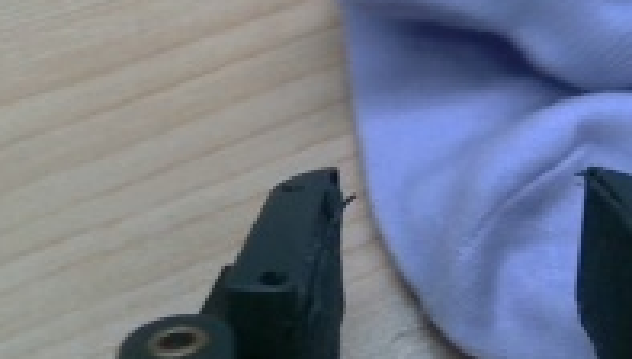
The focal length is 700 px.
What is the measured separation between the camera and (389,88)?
0.15m

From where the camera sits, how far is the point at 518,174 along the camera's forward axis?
4.19 inches

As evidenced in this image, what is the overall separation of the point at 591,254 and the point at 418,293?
0.134 feet

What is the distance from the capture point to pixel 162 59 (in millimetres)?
161

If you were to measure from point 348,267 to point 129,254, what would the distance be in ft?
0.14

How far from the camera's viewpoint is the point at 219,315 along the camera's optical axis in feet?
0.26

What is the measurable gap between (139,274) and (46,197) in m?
0.03

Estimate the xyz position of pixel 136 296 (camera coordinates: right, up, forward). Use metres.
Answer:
(-0.032, -0.021, 0.132)

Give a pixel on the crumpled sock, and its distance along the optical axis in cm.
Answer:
(563, 62), 12.3 cm

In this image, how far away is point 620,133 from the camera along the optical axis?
11.7cm

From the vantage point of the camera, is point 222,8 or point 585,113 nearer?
point 585,113

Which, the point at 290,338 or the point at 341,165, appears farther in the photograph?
the point at 341,165

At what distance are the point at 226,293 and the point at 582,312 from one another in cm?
5.2

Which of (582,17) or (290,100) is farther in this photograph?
(290,100)

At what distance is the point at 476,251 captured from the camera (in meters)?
0.12

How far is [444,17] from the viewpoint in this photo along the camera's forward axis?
0.13 meters

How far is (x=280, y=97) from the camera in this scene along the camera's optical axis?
0.504 ft

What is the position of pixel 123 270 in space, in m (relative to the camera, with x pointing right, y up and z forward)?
(-0.035, -0.017, 0.135)
